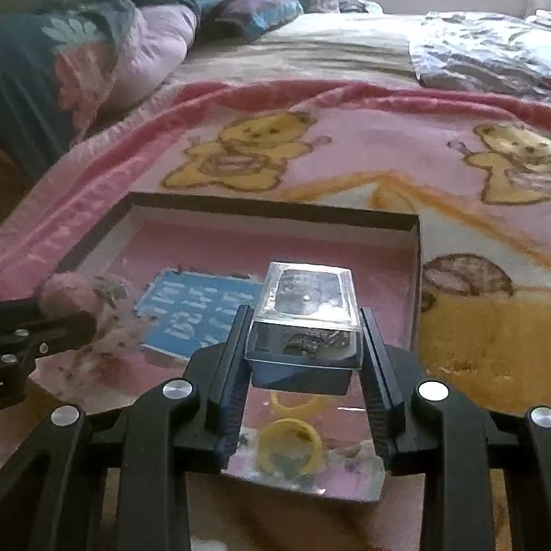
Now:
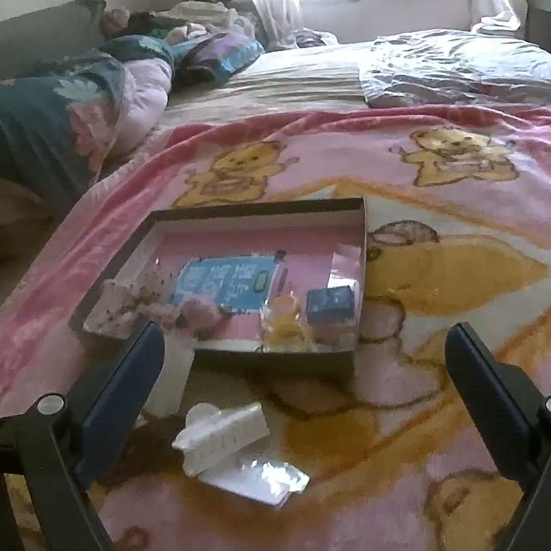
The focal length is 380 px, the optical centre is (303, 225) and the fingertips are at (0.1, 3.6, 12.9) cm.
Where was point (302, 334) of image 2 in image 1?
[309, 436]
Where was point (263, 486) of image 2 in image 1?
out of view
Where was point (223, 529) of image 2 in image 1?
out of view
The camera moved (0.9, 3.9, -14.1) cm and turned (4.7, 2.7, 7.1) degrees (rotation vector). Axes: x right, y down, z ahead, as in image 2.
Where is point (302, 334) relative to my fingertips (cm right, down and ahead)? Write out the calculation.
In image 1: (309, 436)
Lens distortion: too large to triangulate
Depth by eye ≈ 32.2 cm
Right of the camera ≈ -0.1 cm
Down from the camera ≈ 9.5 cm
Offset = (right, down, depth) − fingertips = (-0.1, 9.5, 32.2) − (0.1, 3.6, 12.9) = (-0.2, 5.9, 19.3) cm
Between the fingers? no
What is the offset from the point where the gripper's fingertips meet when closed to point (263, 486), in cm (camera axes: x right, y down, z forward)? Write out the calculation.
In image 1: out of view, so can't triangulate
Depth by eye ≈ 20.6 cm
Right of the camera ≈ -2.6 cm
Down from the camera ≈ 17.2 cm
Offset = (right, down, depth) − fingertips = (-2.6, 17.2, 20.6) − (0.1, 3.6, 12.9) = (-2.7, 13.6, 7.7) cm
Between the fingers? no
